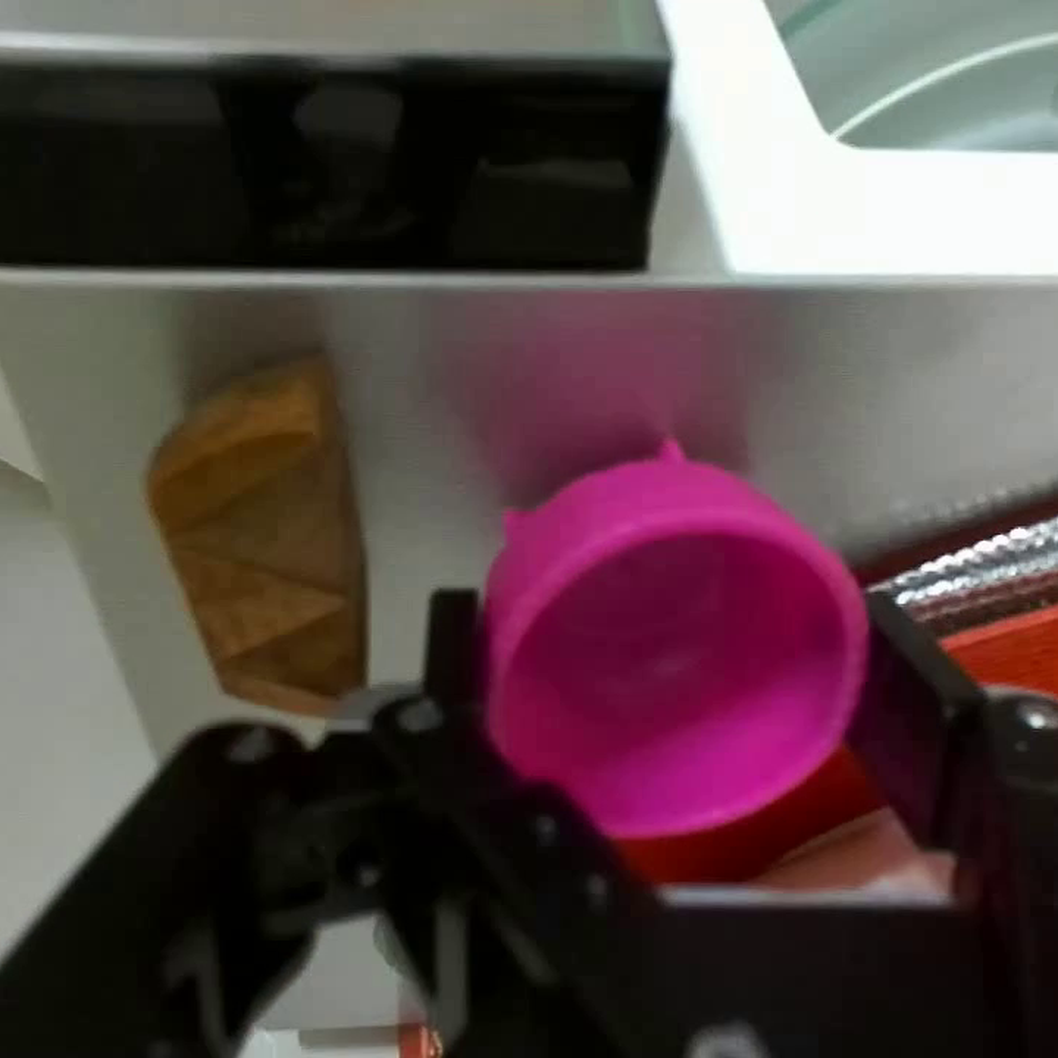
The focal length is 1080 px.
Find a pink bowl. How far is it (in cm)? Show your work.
Pixel: (672, 604)
Opposite edges: (507, 538), (822, 761)
Size in pixels = √((822 − 507)² + (761 − 538)²) = 386 px
Real size ≈ 5.7 cm
Depth = focal length × real size ÷ size in pixels = 1080 × 5.7 ÷ 386 = 15.9 cm
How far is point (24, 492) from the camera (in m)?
0.68
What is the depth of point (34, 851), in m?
0.59
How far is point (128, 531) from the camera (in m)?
0.18
